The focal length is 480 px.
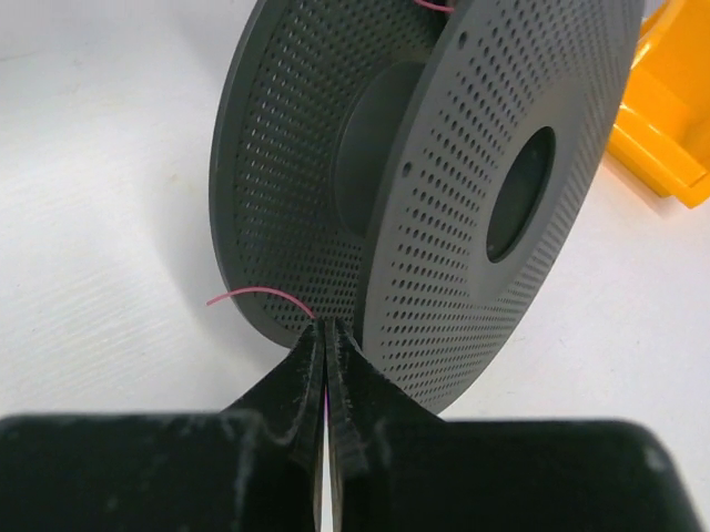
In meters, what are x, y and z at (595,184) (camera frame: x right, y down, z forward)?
(0.195, -0.066, 0.400)

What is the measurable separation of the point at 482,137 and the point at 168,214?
186 mm

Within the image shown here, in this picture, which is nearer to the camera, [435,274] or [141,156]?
[435,274]

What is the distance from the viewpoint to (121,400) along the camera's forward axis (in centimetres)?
21.5

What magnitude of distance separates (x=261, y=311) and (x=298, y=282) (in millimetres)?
22

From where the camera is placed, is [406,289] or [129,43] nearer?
[406,289]

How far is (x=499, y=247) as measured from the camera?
7.76 inches

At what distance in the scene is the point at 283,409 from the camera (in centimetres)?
7.8

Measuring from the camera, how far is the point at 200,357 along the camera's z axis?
23.6 cm

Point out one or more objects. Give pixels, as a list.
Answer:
- wire [265, 289]

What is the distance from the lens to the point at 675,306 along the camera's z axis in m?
0.376

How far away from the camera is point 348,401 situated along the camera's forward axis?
0.083 meters

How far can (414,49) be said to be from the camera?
0.200 m

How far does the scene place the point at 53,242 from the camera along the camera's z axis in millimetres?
231

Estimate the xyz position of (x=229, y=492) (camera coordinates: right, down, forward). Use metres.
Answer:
(-0.008, 0.014, 0.029)

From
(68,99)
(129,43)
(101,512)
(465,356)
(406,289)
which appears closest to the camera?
(101,512)

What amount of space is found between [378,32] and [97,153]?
0.561ft

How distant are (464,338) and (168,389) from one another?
0.140 meters
